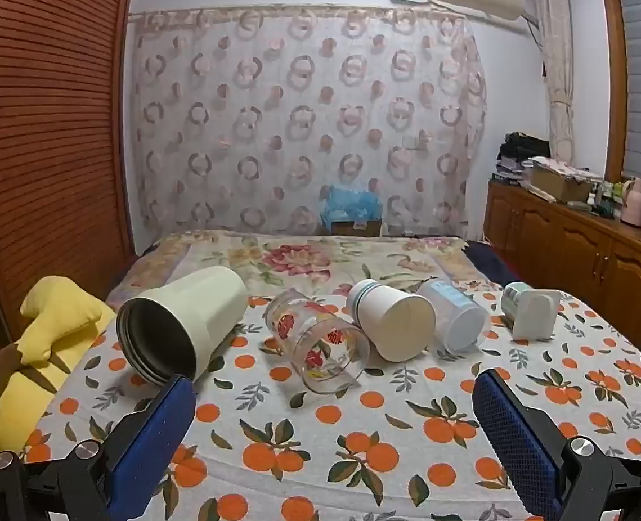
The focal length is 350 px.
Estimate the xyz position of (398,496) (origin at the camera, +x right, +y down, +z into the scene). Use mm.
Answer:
(50, 155, 186)

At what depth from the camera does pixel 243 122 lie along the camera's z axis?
1995mm

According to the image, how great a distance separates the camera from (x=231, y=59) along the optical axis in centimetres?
183.9

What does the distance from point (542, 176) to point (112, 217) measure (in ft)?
6.934

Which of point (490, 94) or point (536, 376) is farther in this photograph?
point (490, 94)

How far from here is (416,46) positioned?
1.851 meters

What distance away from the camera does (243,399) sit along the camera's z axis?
27.5cm

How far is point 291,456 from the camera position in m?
0.220

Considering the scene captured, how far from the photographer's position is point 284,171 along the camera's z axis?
2.121 metres

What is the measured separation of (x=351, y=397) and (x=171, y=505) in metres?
0.174

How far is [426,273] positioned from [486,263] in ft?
1.023

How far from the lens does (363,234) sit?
6.595 feet

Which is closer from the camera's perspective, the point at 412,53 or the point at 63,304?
the point at 63,304

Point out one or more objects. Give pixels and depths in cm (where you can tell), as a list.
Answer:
- yellow plush pillow [32, 356]
- white paper-like cup [391, 319]: 31.1 cm
- translucent plastic cup [454, 315]: 32.1 cm
- floral bedspread [335, 255]: 136.3 cm
- white square-based cup [532, 311]: 34.8 cm
- orange-print cloth [335, 485]: 19.6 cm

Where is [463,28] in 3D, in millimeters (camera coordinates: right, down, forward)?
(920, -1554, 1777)

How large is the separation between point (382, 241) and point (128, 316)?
1.367 metres

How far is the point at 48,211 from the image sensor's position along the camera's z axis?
73.6cm

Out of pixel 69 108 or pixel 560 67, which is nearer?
pixel 69 108
